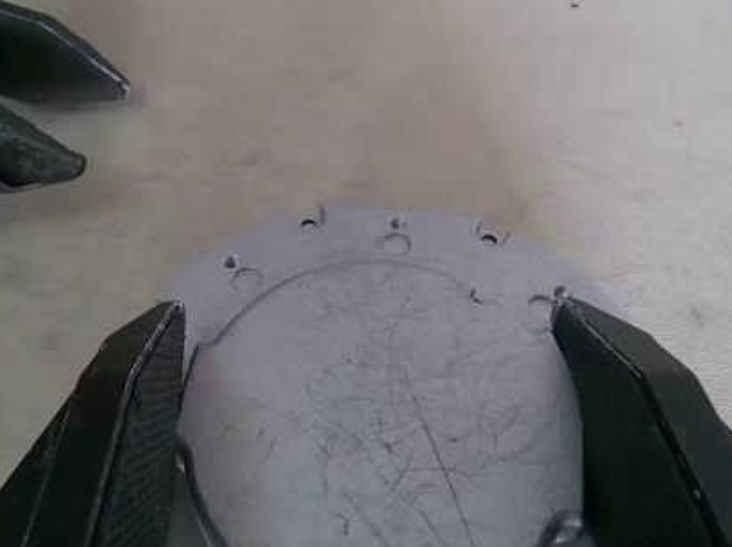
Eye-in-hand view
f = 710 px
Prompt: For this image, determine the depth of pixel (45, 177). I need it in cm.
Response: Roughly 15.2 centimeters.

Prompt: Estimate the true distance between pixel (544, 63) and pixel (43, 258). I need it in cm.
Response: Close to 14.3 centimeters.

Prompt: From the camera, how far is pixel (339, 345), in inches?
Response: About 4.2 inches from the camera.

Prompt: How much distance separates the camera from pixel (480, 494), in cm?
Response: 9.5 centimeters, roughly.

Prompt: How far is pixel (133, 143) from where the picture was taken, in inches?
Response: The camera is 7.3 inches from pixel (133, 143).

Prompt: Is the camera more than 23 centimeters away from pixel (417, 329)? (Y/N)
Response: N

